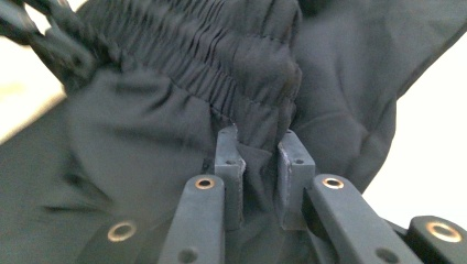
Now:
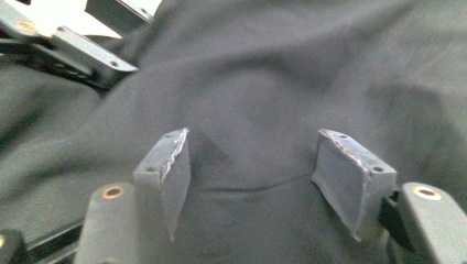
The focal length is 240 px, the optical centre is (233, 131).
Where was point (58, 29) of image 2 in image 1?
moved
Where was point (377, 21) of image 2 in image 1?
out of view
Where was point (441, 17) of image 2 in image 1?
out of view
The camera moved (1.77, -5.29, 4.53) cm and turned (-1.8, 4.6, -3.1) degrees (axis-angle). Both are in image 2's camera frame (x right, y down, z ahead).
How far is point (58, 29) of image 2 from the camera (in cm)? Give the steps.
In image 1: it moved, so can't triangulate
Depth by eye ≈ 11.3 cm
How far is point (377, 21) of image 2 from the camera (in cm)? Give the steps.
In image 1: out of view, so can't triangulate
Depth by eye ≈ 15.8 cm
